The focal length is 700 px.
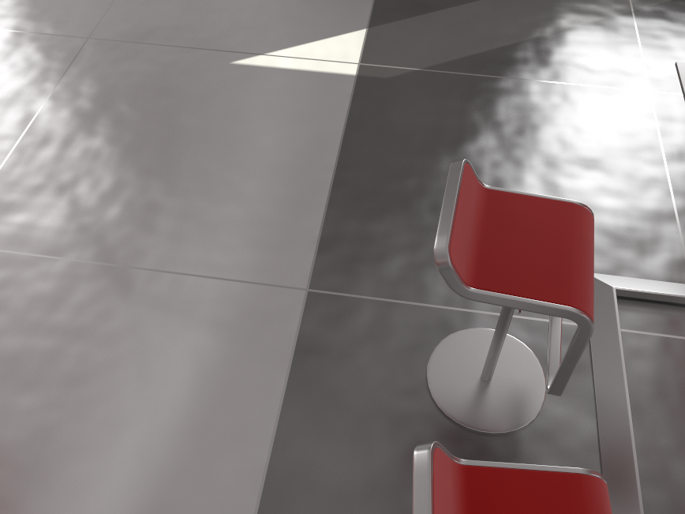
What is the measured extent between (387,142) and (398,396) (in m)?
1.32

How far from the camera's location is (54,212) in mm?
2983

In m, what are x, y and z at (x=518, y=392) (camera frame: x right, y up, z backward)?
(0.61, -0.47, -2.45)

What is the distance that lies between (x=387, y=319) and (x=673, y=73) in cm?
220

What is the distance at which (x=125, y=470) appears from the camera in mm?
2274

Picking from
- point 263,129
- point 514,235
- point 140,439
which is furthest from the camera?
point 263,129

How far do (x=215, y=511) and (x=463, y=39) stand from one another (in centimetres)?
278

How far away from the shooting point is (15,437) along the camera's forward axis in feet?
7.68

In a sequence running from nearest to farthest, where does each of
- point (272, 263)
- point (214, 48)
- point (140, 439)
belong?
point (140, 439)
point (272, 263)
point (214, 48)

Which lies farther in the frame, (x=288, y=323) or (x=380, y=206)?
(x=380, y=206)

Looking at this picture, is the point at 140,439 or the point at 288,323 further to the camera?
the point at 288,323

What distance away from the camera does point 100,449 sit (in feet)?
7.60

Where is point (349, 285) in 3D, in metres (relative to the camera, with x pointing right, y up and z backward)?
(0.03, -0.11, -2.75)

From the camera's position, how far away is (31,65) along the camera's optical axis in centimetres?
365

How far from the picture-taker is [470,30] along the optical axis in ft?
12.7

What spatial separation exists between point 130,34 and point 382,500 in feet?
9.44

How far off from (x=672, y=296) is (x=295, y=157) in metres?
1.68

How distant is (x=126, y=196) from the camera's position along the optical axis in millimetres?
3046

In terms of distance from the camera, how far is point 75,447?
2.32 metres

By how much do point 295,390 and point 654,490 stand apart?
1.21m

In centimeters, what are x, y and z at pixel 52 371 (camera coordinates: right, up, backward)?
(-103, -41, -250)

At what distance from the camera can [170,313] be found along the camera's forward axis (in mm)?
2660

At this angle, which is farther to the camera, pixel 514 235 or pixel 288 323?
pixel 288 323
